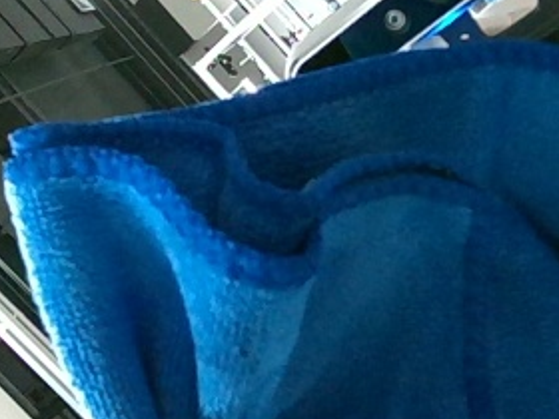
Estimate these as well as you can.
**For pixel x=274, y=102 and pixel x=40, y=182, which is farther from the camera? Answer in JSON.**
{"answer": "pixel x=274, y=102"}

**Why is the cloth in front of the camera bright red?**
The cloth isn't red; it's blue.

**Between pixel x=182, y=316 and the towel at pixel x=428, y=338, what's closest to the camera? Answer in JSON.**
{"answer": "pixel x=182, y=316"}

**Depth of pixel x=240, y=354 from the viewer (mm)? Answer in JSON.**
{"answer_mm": 132}

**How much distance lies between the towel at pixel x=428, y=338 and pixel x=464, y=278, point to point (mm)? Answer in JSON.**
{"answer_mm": 14}

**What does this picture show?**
A blue, fuzzy cloth with stitched edges fills most of the view, with a grey surface and some white and dark structures behind it.

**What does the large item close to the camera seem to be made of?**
Soft, fuzzy fabric

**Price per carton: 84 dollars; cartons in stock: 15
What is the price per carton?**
Each carton costs 84 dollars.

